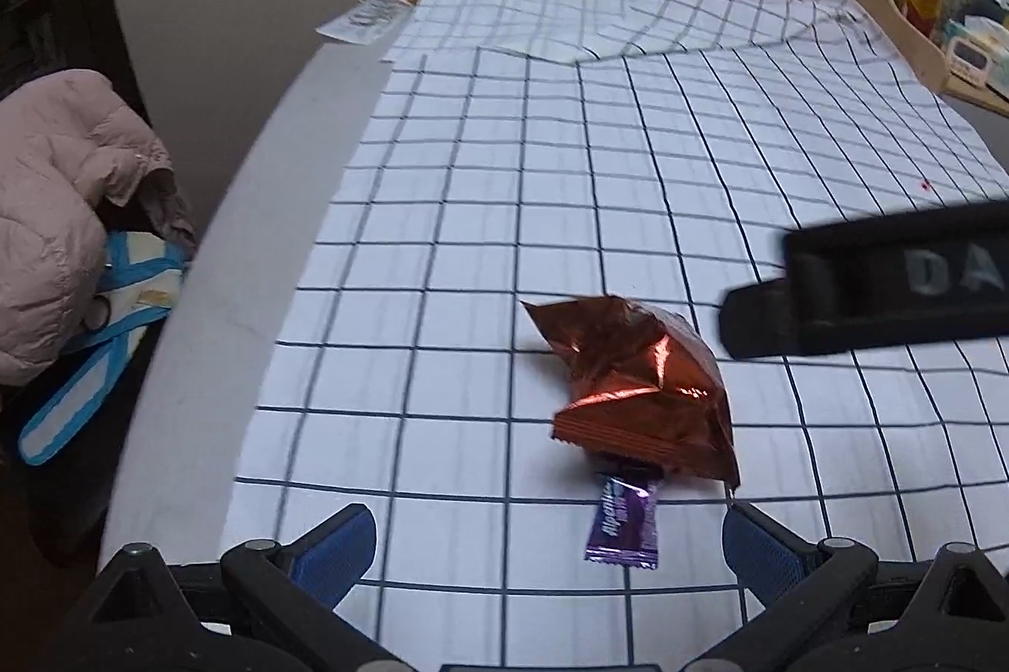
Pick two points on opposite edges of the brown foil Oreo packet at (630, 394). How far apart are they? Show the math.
True span ≈ 6.0 cm
Endpoints: (614, 455), (654, 307)
Span in pixels = √((654 - 614)² + (455 - 307)²) = 153 px
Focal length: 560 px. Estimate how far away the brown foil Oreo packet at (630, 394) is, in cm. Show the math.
Depth = focal length · true span / span in pixels = 560 · 6.0 / 153 = 22.0 cm
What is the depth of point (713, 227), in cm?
34.5
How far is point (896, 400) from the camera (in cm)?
27.3
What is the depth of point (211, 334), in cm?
26.8
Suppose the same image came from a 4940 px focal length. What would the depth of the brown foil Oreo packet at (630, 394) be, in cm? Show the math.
Depth = focal length · true span / span in pixels = 4940 · 6.0 / 153 = 193.7 cm
